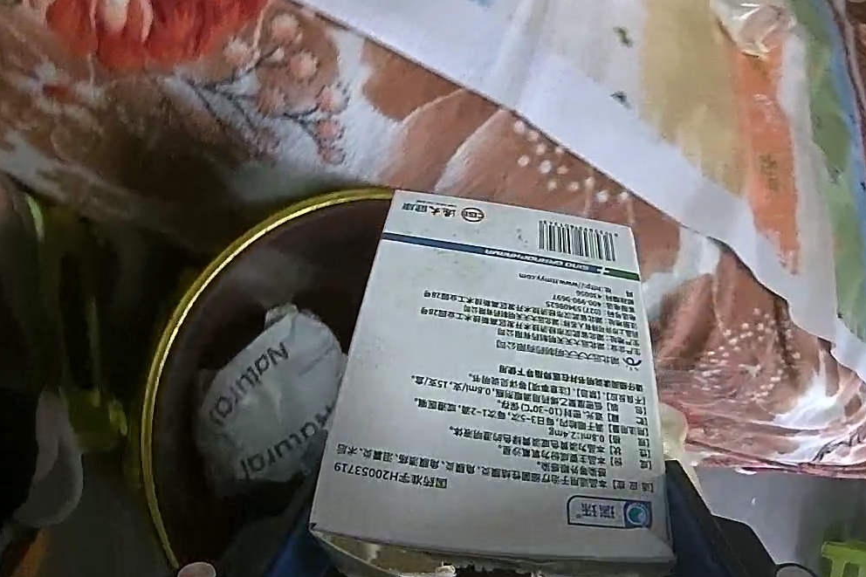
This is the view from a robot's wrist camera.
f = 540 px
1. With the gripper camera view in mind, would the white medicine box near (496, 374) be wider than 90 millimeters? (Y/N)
N
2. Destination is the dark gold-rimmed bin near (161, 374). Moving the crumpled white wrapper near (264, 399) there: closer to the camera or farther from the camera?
closer
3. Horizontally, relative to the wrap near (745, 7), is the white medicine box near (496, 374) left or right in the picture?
left
